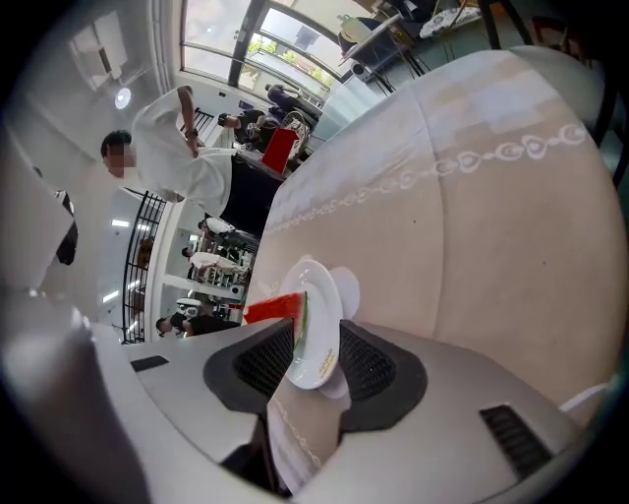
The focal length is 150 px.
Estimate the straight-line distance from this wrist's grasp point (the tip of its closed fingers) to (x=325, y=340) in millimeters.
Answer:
56

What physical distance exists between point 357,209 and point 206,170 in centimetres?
72.7

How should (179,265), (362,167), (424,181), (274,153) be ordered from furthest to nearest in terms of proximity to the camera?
1. (179,265)
2. (274,153)
3. (362,167)
4. (424,181)

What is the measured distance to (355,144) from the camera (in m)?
0.184

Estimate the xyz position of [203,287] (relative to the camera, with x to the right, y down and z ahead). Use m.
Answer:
(-3.075, 1.101, 3.449)

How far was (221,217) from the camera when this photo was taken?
70.1 centimetres

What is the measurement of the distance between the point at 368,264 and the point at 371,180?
0.090 metres

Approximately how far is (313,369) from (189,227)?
6.163 meters

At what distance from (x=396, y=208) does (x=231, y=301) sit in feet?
16.610

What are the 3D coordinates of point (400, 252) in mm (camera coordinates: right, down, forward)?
(64, 4, 106)

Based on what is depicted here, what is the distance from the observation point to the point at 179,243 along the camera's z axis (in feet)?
12.189

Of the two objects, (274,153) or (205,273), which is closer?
(274,153)

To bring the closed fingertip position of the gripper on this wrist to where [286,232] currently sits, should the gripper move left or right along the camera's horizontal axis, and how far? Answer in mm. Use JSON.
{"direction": "left", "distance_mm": 58}

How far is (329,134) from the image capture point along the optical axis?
7.024 ft

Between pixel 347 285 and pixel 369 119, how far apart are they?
22.2 cm

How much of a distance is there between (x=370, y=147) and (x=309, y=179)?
159mm

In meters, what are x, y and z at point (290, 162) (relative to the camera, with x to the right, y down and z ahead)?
(-0.260, -0.844, 1.364)

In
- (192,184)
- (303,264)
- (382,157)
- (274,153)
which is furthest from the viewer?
(274,153)

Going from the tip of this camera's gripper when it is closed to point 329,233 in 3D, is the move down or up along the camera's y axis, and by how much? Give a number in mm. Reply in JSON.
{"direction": "up", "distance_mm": 71}

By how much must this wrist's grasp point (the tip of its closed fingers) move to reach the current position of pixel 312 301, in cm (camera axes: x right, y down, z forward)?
(0.1, 1.4, 7.1)

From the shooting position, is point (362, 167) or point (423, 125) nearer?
point (423, 125)

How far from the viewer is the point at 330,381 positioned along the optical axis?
0.124 m

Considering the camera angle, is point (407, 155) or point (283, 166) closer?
point (407, 155)

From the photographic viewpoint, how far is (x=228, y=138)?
4363 mm

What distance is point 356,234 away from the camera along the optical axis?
5.86 inches

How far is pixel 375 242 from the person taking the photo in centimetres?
12.6

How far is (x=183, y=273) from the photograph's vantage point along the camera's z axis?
361.6 cm
